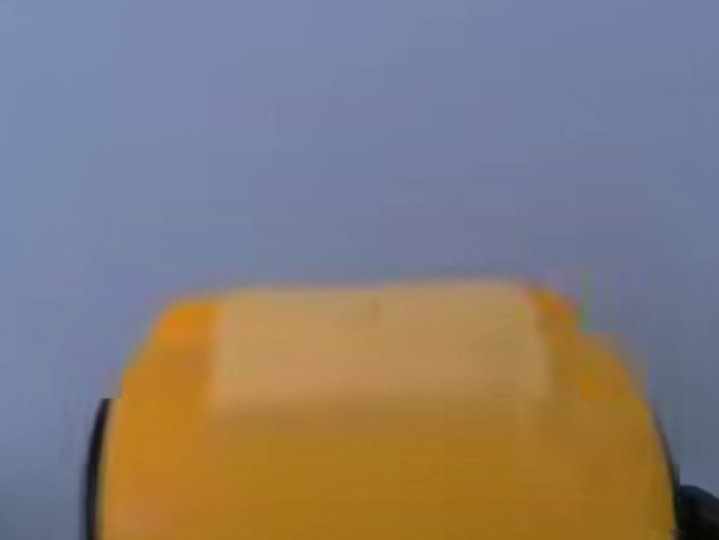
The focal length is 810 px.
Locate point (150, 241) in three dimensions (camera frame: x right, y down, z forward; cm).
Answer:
(-3.2, -0.4, 12.1)

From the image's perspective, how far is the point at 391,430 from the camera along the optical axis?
2.89 inches

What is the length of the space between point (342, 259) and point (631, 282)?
42 mm

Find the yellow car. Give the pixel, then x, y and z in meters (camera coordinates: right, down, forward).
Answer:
[415, 522], at (0.005, 0.021, 0.070)

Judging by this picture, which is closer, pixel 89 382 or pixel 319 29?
pixel 89 382

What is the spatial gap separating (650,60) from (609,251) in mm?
34

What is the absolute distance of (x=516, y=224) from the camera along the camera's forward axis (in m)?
0.125

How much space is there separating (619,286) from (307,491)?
0.068 meters

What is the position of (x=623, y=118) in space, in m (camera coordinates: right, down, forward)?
(0.041, -0.024, 0.131)

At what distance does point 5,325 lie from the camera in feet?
0.380

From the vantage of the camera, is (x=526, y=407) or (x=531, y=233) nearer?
(x=526, y=407)

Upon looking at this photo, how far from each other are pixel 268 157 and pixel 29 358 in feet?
0.156

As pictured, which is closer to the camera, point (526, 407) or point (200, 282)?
point (526, 407)

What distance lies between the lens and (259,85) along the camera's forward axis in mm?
130

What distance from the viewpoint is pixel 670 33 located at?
0.136 metres

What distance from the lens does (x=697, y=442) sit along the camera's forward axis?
116 mm

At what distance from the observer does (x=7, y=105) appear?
127 millimetres

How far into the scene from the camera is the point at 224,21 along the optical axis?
0.439 ft
